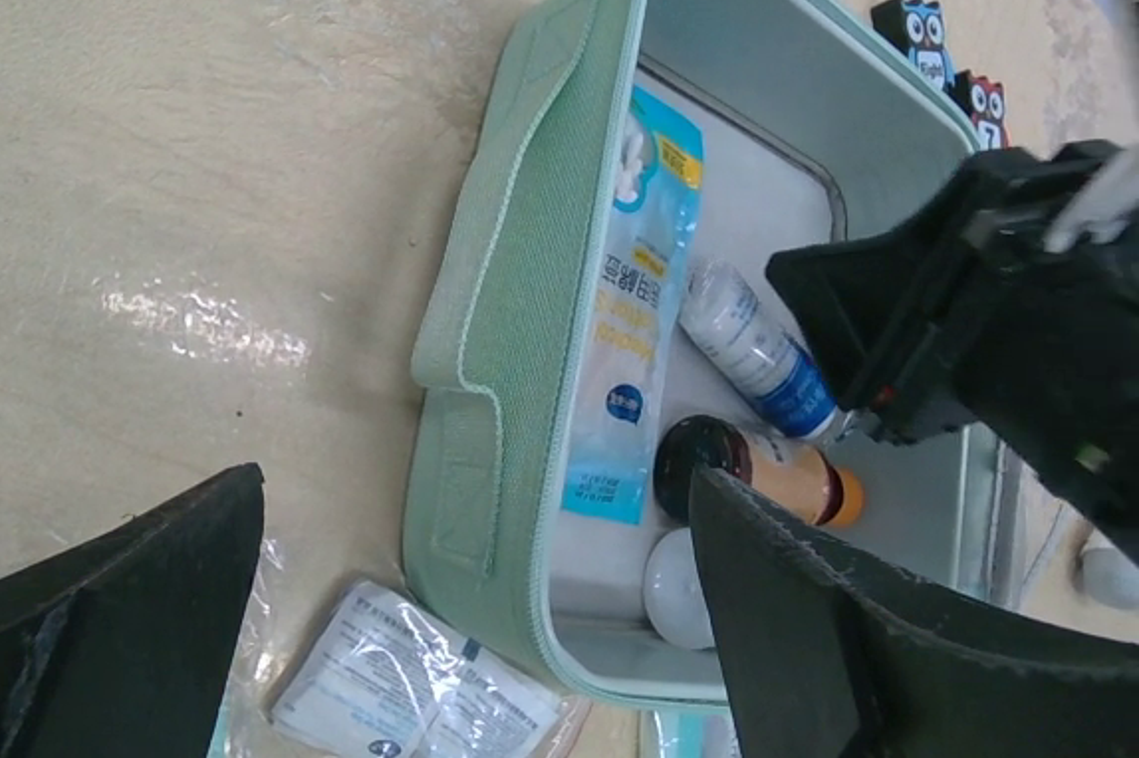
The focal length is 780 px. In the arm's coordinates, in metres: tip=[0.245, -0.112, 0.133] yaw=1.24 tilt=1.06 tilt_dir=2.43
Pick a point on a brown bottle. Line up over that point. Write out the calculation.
Brown bottle: pixel (792, 469)
Where the gripper would land: (281, 462)
Gap right in the picture ~ 0.191 m
Gap up in the picture ~ -0.004 m
Picture right, in the arm's axes = (cos(yaw), sin(yaw)) = (cos(1.24), sin(1.24)) = (0.325, 0.946)
Picture up, in the arm's axes = (-sin(yaw), cos(yaw)) = (-0.946, 0.325)
Move = gap right * picture right + gap up * picture up = 0.191 * (0.325, 0.946) + (-0.004) * (-0.946, 0.325) = (0.066, 0.179) m
Goal = tip + move = (0.245, -0.112) + (0.066, 0.179) = (0.311, 0.067) m
Length of the move = sqrt(0.066**2 + 0.179**2) = 0.191 m
Already lined up (within 0.02 m)? 0.191 >= 0.02, so no
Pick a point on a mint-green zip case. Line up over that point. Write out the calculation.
Mint-green zip case: pixel (505, 330)
Where the gripper would land: (281, 462)
Gap right in the picture ~ 0.046 m
Gap up in the picture ~ 0.040 m
Picture right, in the arm's axes = (cos(yaw), sin(yaw)) = (cos(1.24), sin(1.24)) = (0.325, 0.946)
Picture up, in the arm's axes = (-sin(yaw), cos(yaw)) = (-0.946, 0.325)
Move = gap right * picture right + gap up * picture up = 0.046 * (0.325, 0.946) + 0.040 * (-0.946, 0.325) = (-0.023, 0.057) m
Goal = tip + move = (0.245, -0.112) + (-0.023, 0.057) = (0.222, -0.055) m
Length of the move = sqrt((-0.023)**2 + 0.057**2) = 0.061 m
Already lined up (within 0.02 m)? 0.061 >= 0.02, so no
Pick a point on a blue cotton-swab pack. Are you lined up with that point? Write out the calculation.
Blue cotton-swab pack: pixel (633, 310)
Where the gripper would land: (281, 462)
Gap right in the picture ~ 0.132 m
Gap up in the picture ~ 0.059 m
Picture right, in the arm's axes = (cos(yaw), sin(yaw)) = (cos(1.24), sin(1.24)) = (0.325, 0.946)
Picture up, in the arm's axes = (-sin(yaw), cos(yaw)) = (-0.946, 0.325)
Move = gap right * picture right + gap up * picture up = 0.132 * (0.325, 0.946) + 0.059 * (-0.946, 0.325) = (-0.013, 0.144) m
Goal = tip + move = (0.245, -0.112) + (-0.013, 0.144) = (0.232, 0.032) m
Length of the move = sqrt((-0.013)**2 + 0.144**2) = 0.145 m
Lined up (within 0.02 m)? 0.145 >= 0.02, so no
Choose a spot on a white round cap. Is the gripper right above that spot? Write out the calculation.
White round cap: pixel (679, 588)
Where the gripper would land: (281, 462)
Gap right in the picture ~ 0.152 m
Gap up in the picture ~ -0.050 m
Picture right, in the arm's axes = (cos(yaw), sin(yaw)) = (cos(1.24), sin(1.24)) = (0.325, 0.946)
Picture up, in the arm's axes = (-sin(yaw), cos(yaw)) = (-0.946, 0.325)
Move = gap right * picture right + gap up * picture up = 0.152 * (0.325, 0.946) + (-0.050) * (-0.946, 0.325) = (0.097, 0.128) m
Goal = tip + move = (0.245, -0.112) + (0.097, 0.128) = (0.342, 0.016) m
Length of the move = sqrt(0.097**2 + 0.128**2) = 0.161 m
Lined up (within 0.02 m)? 0.161 >= 0.02, so no
